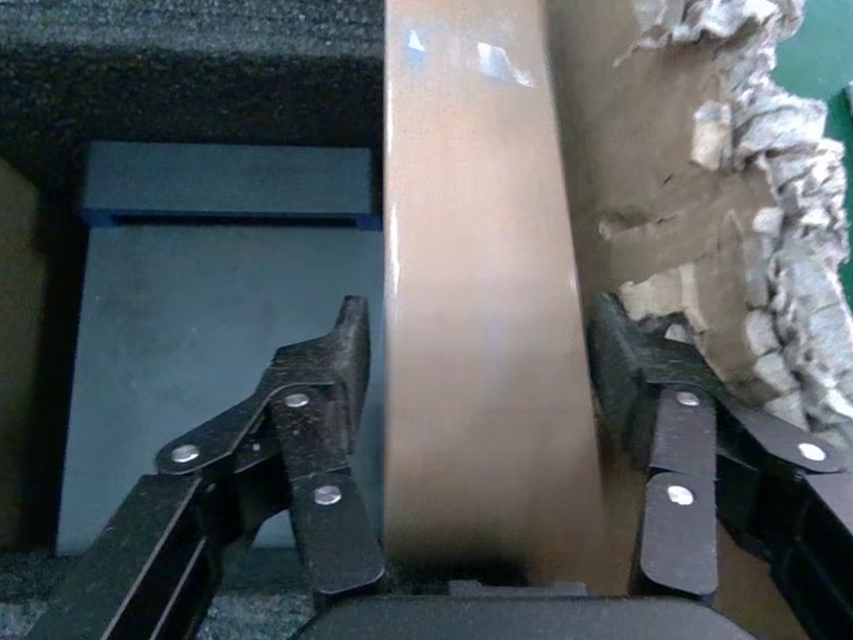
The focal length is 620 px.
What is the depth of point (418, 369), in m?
0.14
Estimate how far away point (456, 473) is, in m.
0.13
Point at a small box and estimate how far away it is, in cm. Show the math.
Position in the image: (478, 246)
Edges: (384, 276), (576, 276)
Apparent span = 576 - 384 = 192 px
Actual span ≈ 4.7 cm
Depth = focal length * actual span / apparent span = 620 * 4.7 / 192 = 15.2 cm
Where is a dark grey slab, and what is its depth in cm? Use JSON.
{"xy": [209, 328], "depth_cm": 33.7}
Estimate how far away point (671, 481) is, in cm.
9.2
